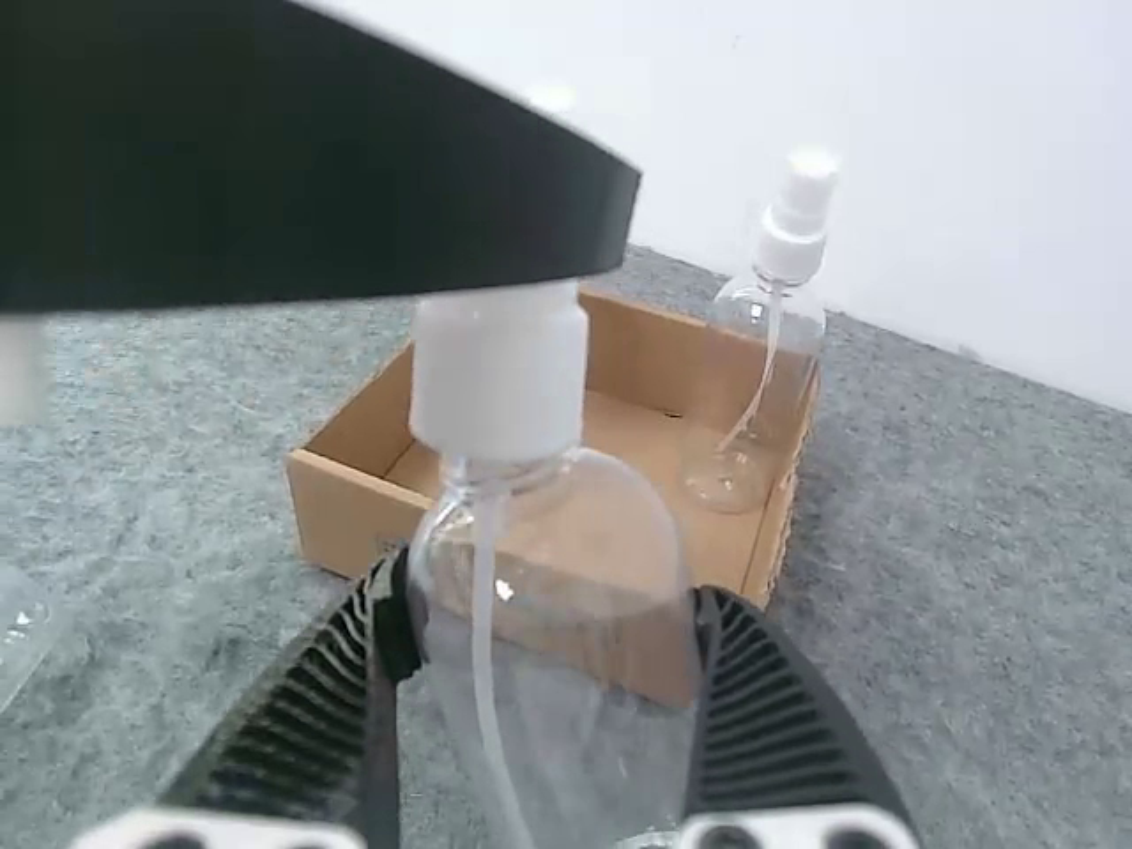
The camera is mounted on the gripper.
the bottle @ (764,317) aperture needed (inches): 1.7
